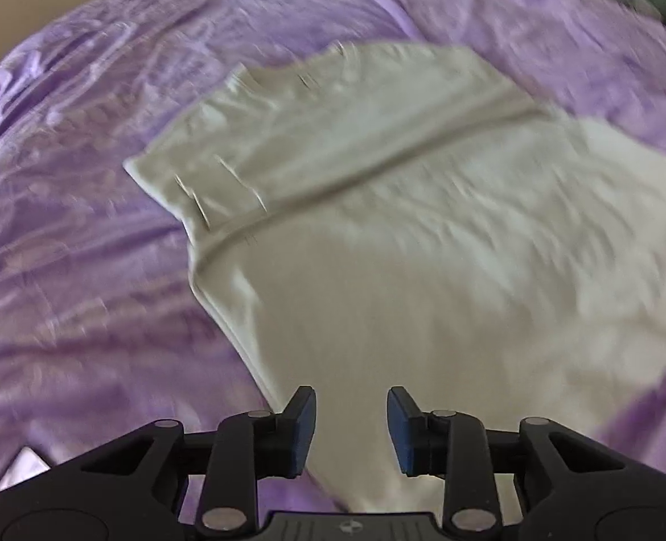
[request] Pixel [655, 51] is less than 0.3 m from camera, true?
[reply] No
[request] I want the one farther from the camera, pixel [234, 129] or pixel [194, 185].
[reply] pixel [234, 129]
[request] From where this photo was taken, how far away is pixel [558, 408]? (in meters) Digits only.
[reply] 0.256
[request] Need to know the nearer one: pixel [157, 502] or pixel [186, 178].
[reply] pixel [157, 502]
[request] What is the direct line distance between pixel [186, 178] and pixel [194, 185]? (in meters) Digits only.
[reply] 0.018
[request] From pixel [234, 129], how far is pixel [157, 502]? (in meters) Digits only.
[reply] 0.480
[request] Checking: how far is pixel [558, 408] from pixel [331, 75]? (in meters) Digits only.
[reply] 0.502
